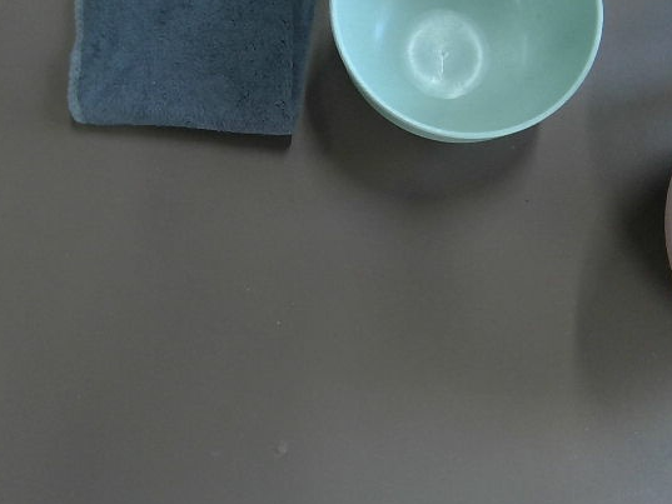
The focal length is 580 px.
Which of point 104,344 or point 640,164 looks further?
point 640,164

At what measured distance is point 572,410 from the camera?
0.32m

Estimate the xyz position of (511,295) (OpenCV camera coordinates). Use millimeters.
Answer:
(99, 25, 325)

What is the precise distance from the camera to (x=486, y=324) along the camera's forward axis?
32.3 cm

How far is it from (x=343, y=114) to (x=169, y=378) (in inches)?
6.92

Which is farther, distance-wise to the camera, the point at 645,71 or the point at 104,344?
the point at 645,71

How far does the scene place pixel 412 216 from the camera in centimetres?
32.8

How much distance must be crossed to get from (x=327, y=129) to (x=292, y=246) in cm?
7.1

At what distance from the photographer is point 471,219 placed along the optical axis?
32.9cm

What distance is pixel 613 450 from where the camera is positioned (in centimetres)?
31.8

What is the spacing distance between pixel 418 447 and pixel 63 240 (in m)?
0.22

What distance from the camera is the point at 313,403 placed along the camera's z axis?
1.033 feet

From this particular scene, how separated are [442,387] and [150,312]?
0.17 m

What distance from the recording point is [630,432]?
0.32 metres

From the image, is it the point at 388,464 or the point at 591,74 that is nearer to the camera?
the point at 388,464

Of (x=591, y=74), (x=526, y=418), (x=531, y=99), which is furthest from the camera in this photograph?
(x=591, y=74)

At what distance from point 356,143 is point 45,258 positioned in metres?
0.18

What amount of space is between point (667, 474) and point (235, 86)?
1.060 ft

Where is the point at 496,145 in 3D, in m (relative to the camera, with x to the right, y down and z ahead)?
(0.093, -0.062, 0.335)

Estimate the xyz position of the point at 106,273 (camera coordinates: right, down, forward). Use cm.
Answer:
(-12.5, 1.2, 31.8)

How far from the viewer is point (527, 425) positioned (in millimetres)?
318

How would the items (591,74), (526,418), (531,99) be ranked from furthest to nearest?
1. (591,74)
2. (526,418)
3. (531,99)

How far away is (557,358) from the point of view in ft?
1.06
